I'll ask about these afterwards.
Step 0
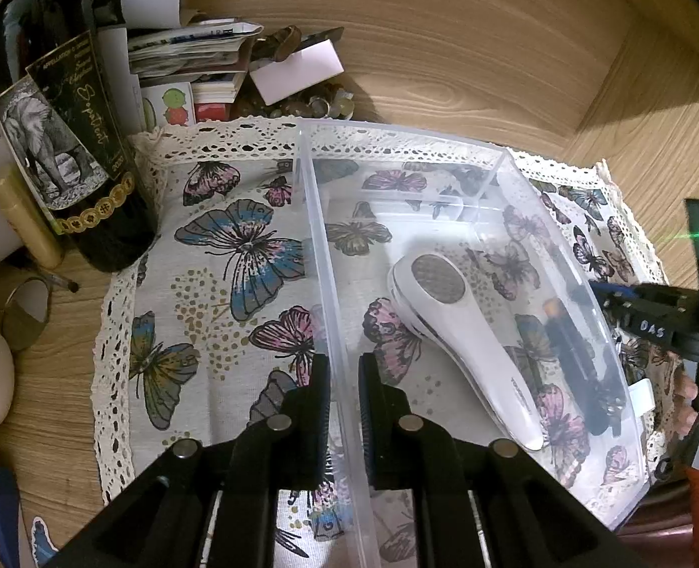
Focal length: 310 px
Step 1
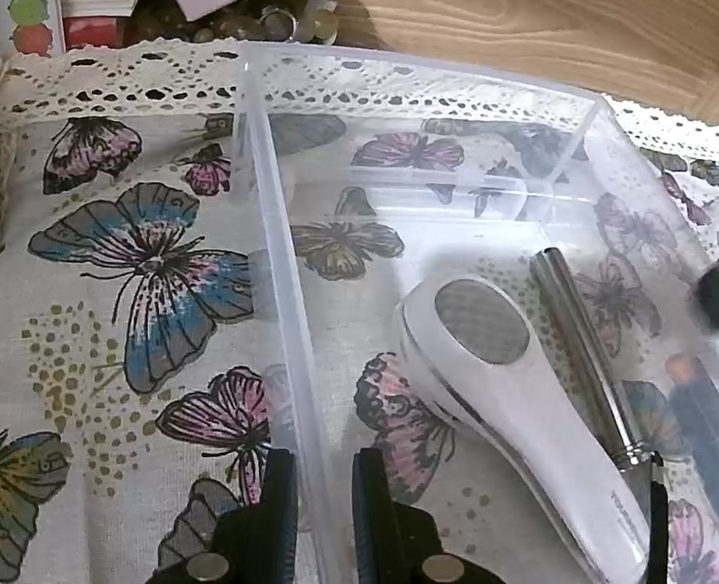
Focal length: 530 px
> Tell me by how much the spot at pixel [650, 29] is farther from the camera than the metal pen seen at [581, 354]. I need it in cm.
about 16.0 centimeters
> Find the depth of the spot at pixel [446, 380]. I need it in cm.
about 15.8 centimeters
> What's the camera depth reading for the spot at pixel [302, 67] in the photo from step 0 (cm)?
about 20.1 centimeters
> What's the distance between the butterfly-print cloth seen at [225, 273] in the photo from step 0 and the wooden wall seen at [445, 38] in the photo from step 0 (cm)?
about 33.2 centimeters
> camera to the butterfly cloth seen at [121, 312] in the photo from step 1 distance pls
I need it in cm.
about 18.0 centimeters
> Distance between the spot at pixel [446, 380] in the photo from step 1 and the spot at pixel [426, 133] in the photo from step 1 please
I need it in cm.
about 11.4 centimeters
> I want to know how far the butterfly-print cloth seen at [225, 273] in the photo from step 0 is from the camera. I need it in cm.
about 18.6 centimeters
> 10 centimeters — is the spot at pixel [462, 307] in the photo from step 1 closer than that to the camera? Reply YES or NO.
NO
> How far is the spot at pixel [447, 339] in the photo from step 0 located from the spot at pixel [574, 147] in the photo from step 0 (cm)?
about 49.0 centimeters
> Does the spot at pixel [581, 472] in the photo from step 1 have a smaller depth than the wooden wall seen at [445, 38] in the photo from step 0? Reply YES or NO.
YES
